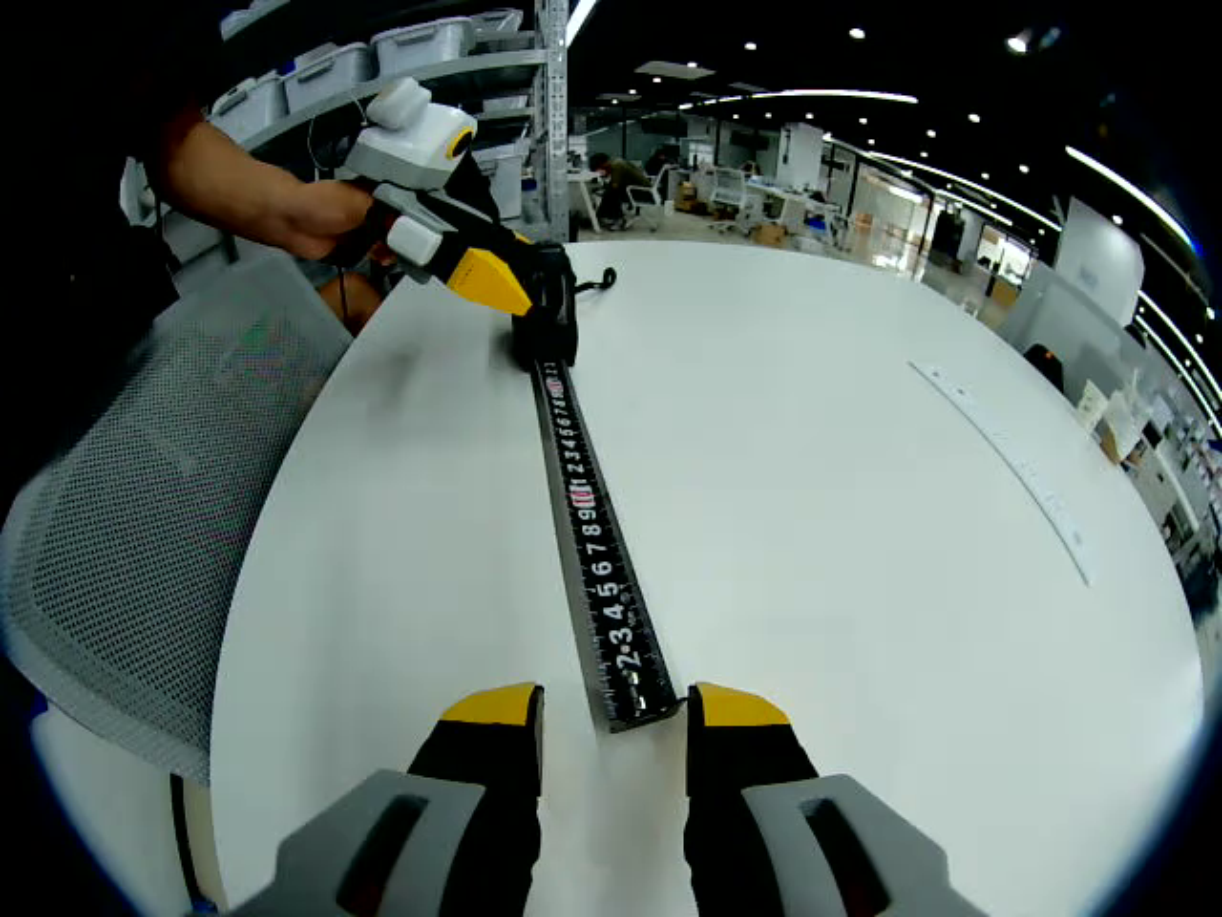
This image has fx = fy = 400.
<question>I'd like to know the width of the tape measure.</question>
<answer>The real-world width of the tape measure is close to 26 mm.</answer>
